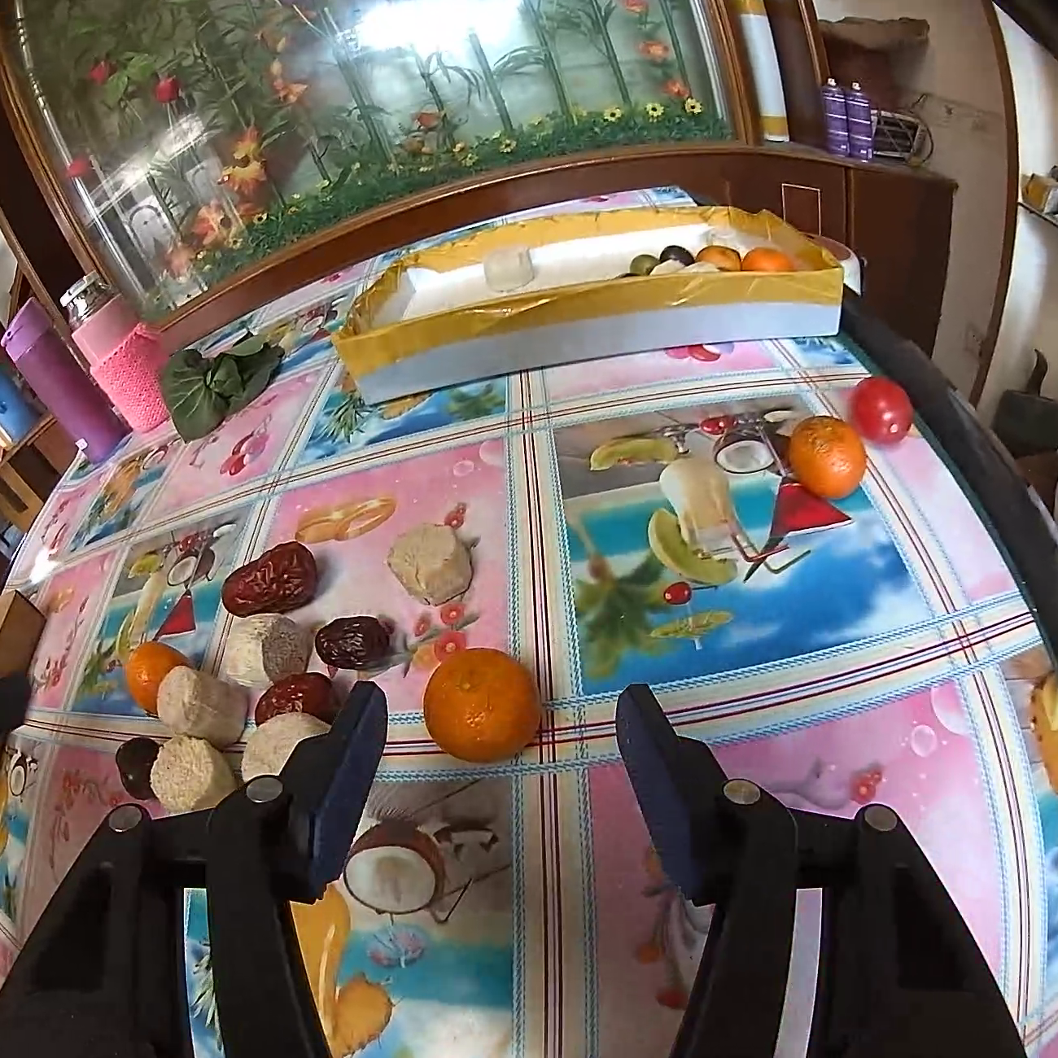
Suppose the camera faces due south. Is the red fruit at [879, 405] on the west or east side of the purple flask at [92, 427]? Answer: West
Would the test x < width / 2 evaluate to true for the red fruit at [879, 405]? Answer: No
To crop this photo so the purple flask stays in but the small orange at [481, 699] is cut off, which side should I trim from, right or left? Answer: Right
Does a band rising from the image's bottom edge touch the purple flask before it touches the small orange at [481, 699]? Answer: No
